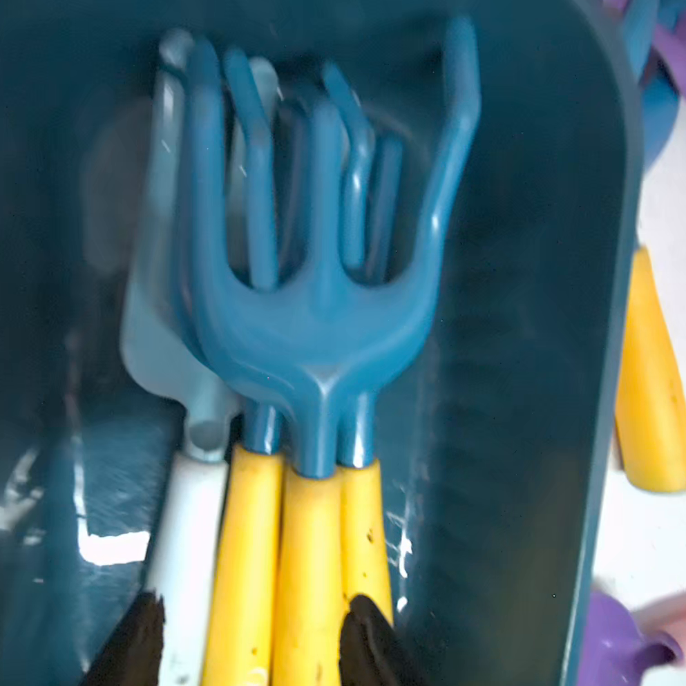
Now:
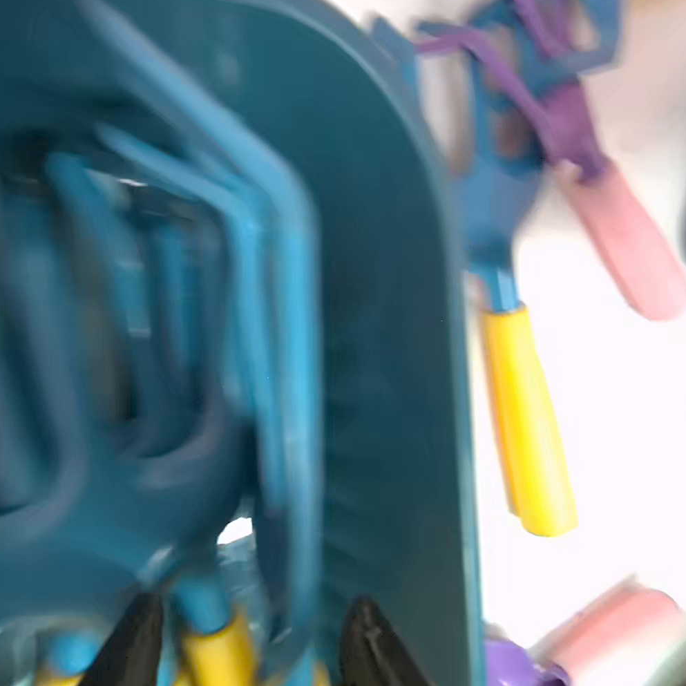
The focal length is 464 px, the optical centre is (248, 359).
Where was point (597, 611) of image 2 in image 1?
out of view
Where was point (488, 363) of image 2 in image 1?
hidden
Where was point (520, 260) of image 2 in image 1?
[644, 203]
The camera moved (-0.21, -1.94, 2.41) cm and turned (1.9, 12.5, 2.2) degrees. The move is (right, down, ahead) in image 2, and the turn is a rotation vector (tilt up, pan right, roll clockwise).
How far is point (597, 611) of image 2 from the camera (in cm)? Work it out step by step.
Match in image 1: out of view, so can't triangulate
Depth by eye: about 26.6 cm
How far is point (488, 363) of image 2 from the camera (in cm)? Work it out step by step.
Match in image 1: hidden, so can't triangulate
Depth by eye: about 20.7 cm
